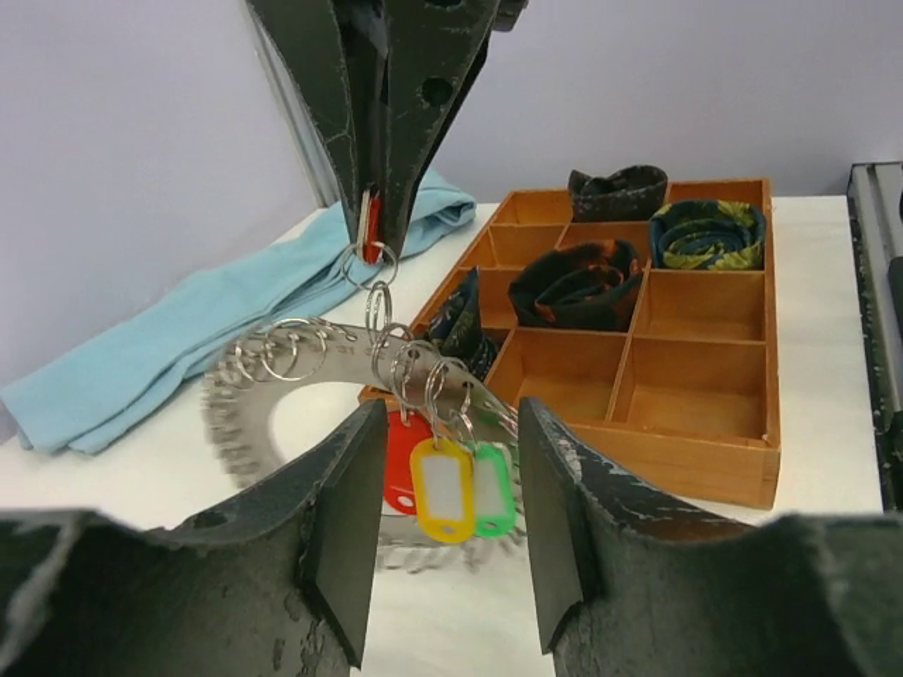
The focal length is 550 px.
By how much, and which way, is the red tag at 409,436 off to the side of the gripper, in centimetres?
Left by 1.5 cm

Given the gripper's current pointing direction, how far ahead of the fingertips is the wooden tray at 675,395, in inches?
5.0 in

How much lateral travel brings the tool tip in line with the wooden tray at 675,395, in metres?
Right by 0.150 m

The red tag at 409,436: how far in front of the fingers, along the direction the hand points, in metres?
0.018 m

